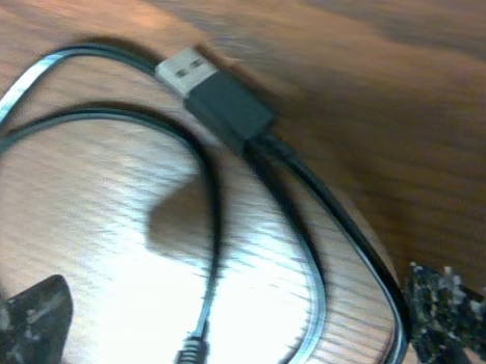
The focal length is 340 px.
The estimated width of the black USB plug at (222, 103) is 16mm.
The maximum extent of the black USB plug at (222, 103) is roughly 35mm.
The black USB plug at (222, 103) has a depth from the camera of 95mm.
